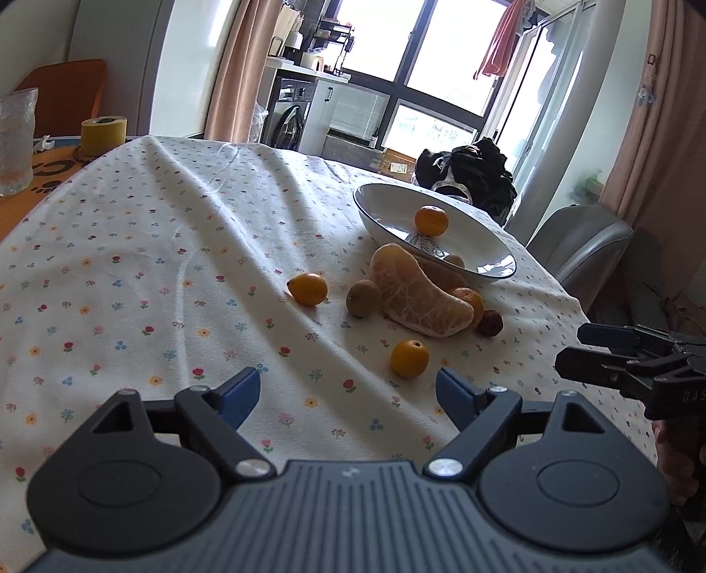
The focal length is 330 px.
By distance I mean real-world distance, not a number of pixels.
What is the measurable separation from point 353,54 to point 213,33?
6.770 feet

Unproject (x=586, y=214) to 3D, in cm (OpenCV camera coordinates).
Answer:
(96.6, -32.3, 105.0)

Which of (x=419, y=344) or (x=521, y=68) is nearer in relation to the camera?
(x=419, y=344)

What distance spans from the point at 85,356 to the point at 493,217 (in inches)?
56.51

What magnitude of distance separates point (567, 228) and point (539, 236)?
0.147 metres

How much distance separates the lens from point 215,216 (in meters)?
0.281

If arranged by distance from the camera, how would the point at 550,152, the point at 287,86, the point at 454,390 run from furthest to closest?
the point at 287,86 → the point at 550,152 → the point at 454,390

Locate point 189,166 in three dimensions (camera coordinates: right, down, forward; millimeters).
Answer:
(-218, -175, 388)

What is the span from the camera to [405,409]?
187mm

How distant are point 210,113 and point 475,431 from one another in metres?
1.333

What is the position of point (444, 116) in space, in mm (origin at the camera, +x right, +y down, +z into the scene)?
(831, -1547, 2473)

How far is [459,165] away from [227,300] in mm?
1279

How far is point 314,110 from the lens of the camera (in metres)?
2.137

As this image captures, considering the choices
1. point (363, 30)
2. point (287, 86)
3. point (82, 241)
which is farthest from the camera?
point (363, 30)

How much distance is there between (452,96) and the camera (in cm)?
236.1

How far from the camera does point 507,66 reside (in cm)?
159.6

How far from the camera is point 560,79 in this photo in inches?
44.62

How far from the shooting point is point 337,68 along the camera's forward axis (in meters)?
2.310

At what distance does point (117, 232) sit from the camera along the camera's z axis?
0.233 meters

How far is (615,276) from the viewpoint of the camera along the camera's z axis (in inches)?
45.35

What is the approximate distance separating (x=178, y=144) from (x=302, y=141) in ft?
6.443

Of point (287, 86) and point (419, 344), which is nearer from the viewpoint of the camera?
point (419, 344)
